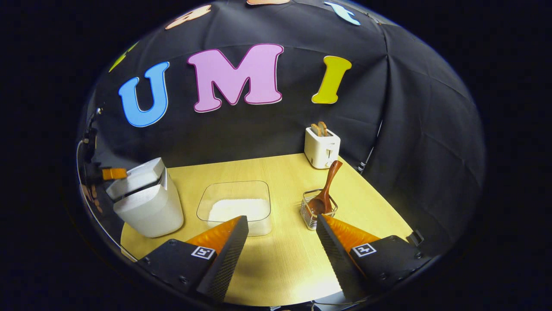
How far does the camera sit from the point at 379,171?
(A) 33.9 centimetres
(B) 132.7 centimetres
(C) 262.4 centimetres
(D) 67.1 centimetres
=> (D)
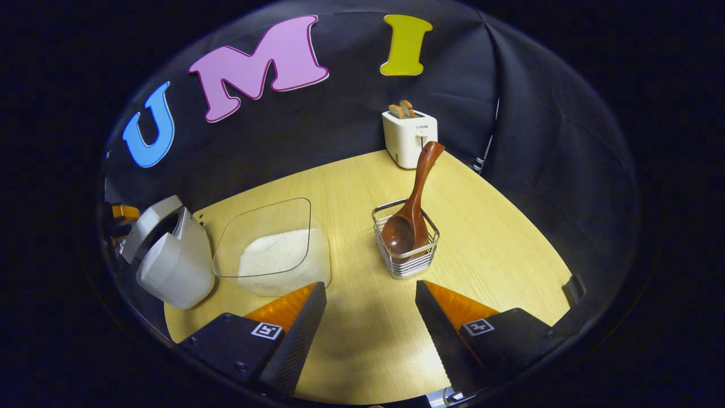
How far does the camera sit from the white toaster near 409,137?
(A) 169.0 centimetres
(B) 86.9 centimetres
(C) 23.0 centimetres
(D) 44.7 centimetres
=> (D)
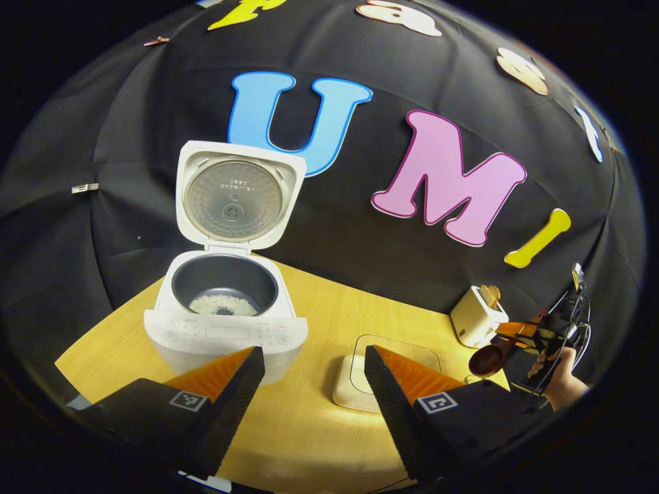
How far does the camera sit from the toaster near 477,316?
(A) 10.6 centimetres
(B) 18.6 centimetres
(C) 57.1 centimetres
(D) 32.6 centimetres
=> (C)
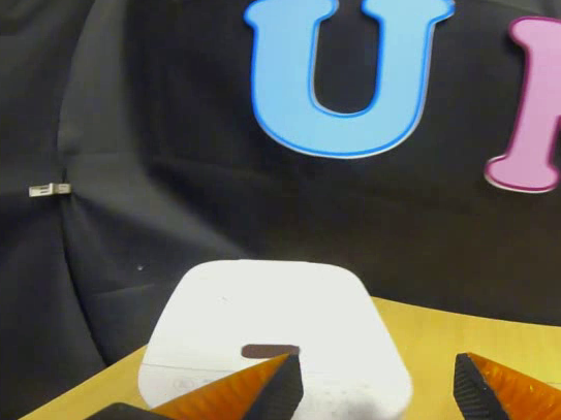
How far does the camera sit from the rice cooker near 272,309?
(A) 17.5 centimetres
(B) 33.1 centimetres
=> (B)
